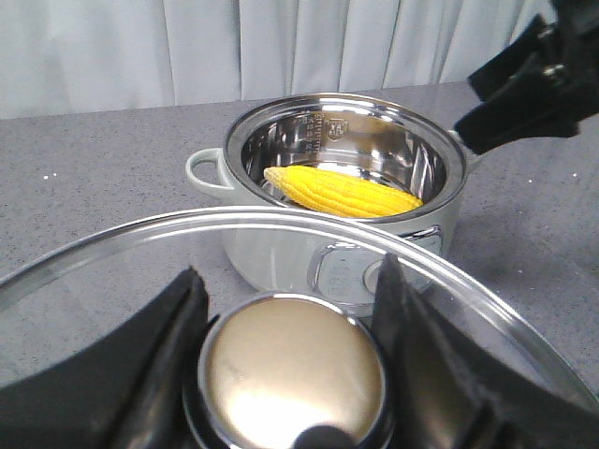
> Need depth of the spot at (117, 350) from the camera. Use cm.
7.9 cm.
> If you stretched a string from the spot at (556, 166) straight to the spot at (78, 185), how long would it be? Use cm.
68.5 cm.
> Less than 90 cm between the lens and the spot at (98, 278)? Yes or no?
Yes.
